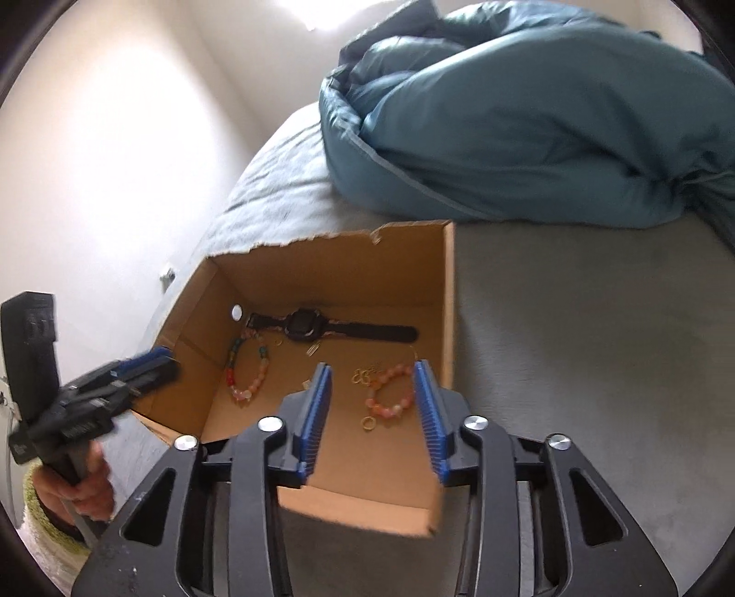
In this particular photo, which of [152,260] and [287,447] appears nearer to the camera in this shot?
[287,447]

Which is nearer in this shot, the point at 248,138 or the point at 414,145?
the point at 414,145

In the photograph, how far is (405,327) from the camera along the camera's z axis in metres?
0.297

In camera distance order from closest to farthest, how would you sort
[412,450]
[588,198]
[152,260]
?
1. [412,450]
2. [588,198]
3. [152,260]

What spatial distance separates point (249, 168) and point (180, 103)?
1046 mm

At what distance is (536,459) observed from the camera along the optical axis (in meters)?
0.067

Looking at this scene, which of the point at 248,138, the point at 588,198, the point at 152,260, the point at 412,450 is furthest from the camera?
the point at 248,138

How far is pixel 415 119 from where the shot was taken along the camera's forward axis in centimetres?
30.4

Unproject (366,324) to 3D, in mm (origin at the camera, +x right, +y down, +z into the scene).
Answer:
(-9, 24, 311)

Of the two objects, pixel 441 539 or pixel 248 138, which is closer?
pixel 441 539

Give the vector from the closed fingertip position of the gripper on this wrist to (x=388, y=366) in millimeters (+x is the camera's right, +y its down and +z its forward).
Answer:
(13, 28, 149)

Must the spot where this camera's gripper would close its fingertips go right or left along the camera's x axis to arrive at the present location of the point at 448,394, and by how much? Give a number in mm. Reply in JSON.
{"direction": "right", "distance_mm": 26}

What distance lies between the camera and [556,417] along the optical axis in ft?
0.632

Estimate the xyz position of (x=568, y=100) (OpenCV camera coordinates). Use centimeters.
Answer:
(20.8, -21.6, 18.7)

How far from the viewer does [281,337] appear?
339mm

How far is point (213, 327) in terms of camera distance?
0.320 meters

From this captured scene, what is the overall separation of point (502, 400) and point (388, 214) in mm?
312

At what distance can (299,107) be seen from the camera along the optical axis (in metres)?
1.510

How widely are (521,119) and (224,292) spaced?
422mm

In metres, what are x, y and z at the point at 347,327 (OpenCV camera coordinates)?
(-0.031, 0.028, 0.315)

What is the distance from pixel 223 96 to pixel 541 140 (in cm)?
199.3

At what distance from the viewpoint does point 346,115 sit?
39.4 centimetres

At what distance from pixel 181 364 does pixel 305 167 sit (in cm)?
53.1

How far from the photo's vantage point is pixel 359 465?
22.5 cm

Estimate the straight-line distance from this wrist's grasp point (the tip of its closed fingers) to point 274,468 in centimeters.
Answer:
7.0

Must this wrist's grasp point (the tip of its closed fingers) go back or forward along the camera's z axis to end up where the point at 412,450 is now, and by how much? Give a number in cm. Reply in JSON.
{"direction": "forward", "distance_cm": 9.2}

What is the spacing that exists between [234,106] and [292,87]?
1.424 feet
